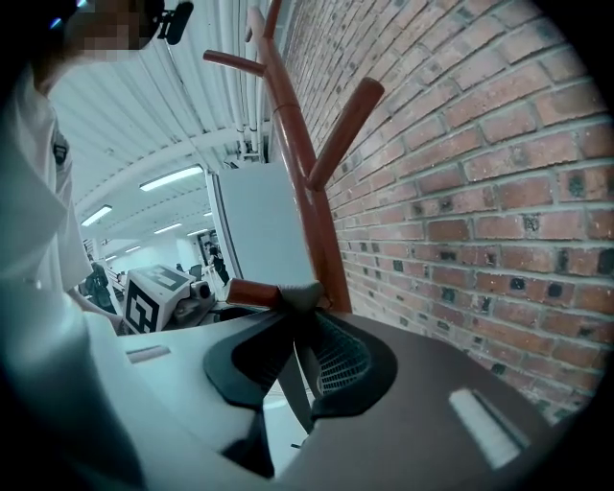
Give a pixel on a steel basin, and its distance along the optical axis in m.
I can't tell, because I don't see any steel basin.

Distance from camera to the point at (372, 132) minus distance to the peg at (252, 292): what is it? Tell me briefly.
0.267m more distance.

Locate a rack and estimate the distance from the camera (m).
(302, 173), 0.120m

